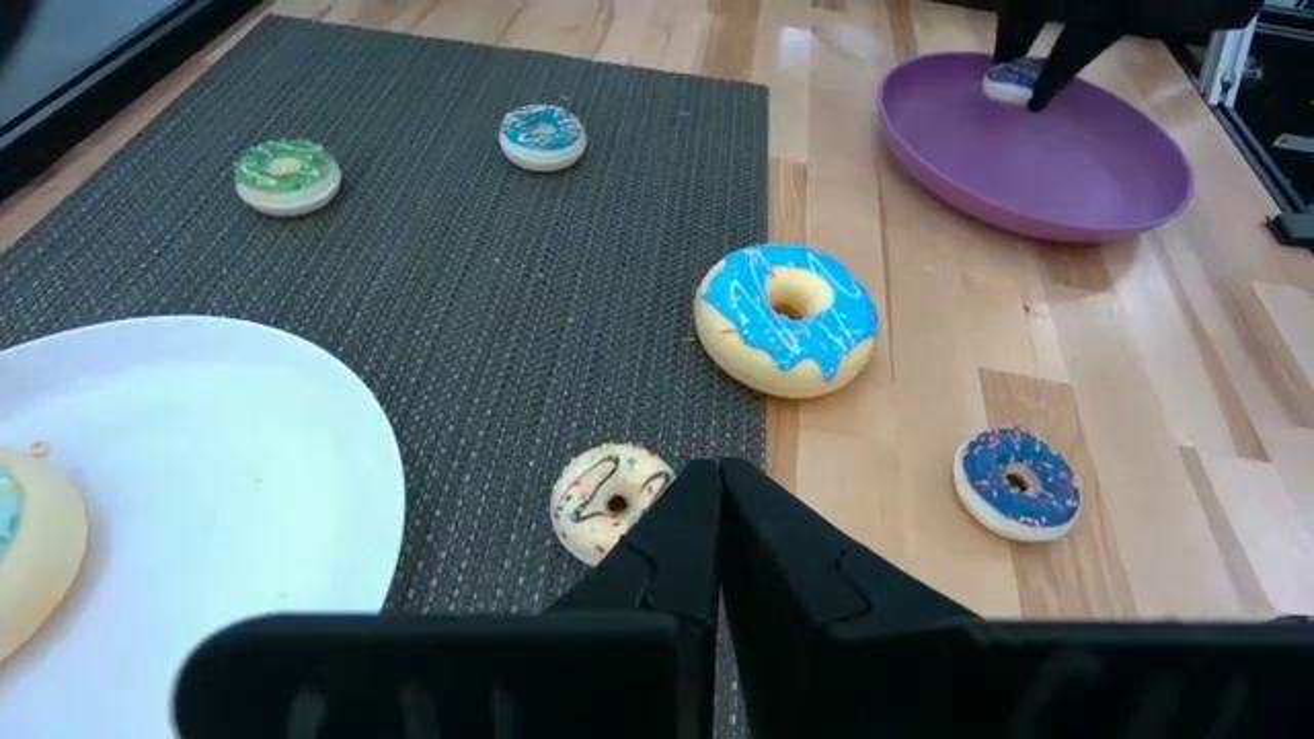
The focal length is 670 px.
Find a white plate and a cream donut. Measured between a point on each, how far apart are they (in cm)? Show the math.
White plate: pixel (216, 432), depth ≈ 24.7 cm
Cream donut: pixel (612, 481), depth ≈ 23.9 cm
Difference across the image ≈ 15.0 cm
Depth difference = 24.7 - 23.9 = 0.8 cm
Distance = √(difference across the image² + depth difference²) = √(15.0² + 0.8²) = 15.0 cm
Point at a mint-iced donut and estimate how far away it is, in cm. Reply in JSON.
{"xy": [284, 171], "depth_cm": 32.8}
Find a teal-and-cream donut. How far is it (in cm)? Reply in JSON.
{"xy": [44, 514], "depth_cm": 20.1}
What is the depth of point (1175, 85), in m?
0.525
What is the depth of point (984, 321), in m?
0.333
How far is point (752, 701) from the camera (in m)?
0.082
